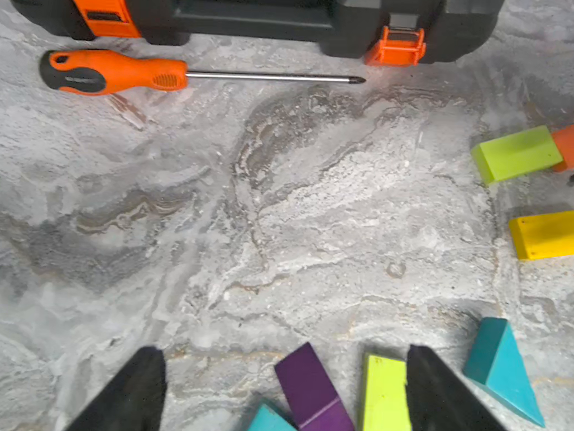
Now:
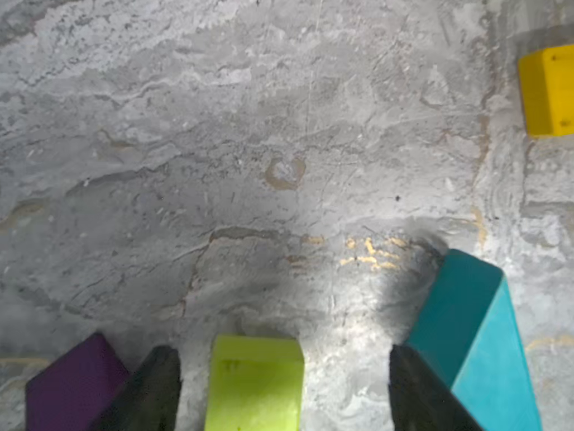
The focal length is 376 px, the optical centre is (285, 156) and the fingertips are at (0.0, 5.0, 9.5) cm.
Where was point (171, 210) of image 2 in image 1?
[342, 284]
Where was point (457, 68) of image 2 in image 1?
[477, 224]
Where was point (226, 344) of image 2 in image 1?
[371, 355]
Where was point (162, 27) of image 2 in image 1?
[340, 199]
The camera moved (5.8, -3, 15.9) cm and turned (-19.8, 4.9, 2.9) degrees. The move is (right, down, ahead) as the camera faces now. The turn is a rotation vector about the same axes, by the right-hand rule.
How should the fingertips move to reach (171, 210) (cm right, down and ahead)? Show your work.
Match in image 1: (342, 284)
Lens distortion: small
Without the rotation = (342, 284) rotated by (19.8, -4.9, -2.9) degrees = (310, 147)
Shift in x = 310 - 171 = 139 px
Pixels from centre = 310 - 285 = 25 px
Depth = (focal length × move right - pixels from centre × move ahead) / shift = (376 × 5.8 - 25 × 15.9) / 139 = (2180.8 - 397.5) / 139 = 1783.3 / 139 = 12.8 cm
Right of the camera = (x - centre x) × depth / focal length = (171 - 285) × 12.8 / 376 = -3.9 cm
Down from the camera = (y - centre y) × depth / focal length = (210 - 156) × 12.8 / 376 = 1.8 cm
From the fingertips = (right, down, depth) - fingertips = (-3.9, 1.8, 12.8) - (0.0, 5.0, 9.5) = (-3.9, -3.2, 3.3) cm
Between the fingers? no
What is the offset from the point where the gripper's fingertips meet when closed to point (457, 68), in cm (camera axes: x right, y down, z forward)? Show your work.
Match in image 1: (477, 224)
Lens distortion: small
Without the rotation = (477, 224) rotated by (19.8, -4.9, -2.9) degrees = (438, 84)
Shift in x = 438 - 457 = -19 px
Pixels from centre = 438 - 285 = 153 px
Depth = (focal length × move right - pixels from centre × move ahead) / shift = (376 × 5.8 - 153 × 15.9) / (-19) = (2180.8 - 2432.7) / (-19) = -251.9 / (-19) = 13.3 cm
Right of the camera ≈ 6.0 cm
Down from the camera ≈ -2.9 cm
From the fingertips = (right, down, depth) - fingertips = (6.0, -2.9, 13.3) - (0.0, 5.0, 9.5) = (6.0, -7.9, 3.8) cm
Between the fingers? no
